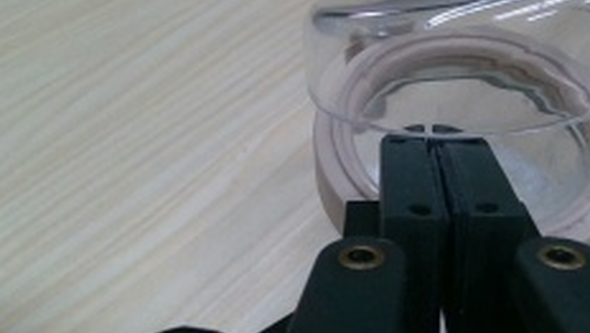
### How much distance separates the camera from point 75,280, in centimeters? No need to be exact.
23 cm

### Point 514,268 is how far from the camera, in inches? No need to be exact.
3 in

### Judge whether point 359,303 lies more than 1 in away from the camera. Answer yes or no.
yes

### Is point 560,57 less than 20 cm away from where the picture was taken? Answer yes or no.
yes

